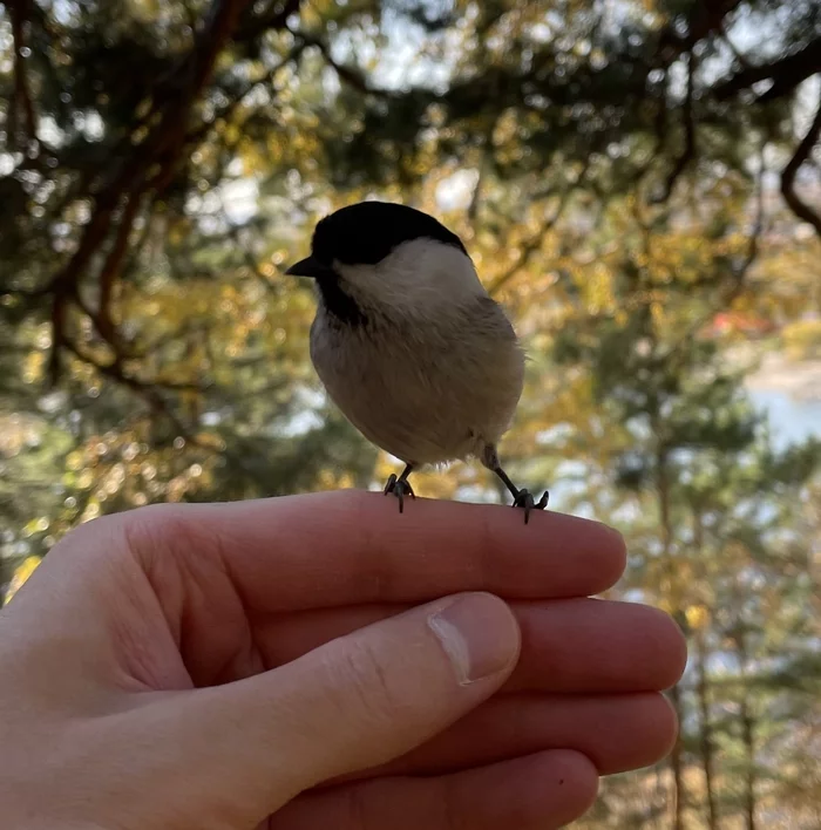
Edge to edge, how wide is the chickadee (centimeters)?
4 cm, roughly.
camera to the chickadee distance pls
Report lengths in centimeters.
It's 17 cm away.
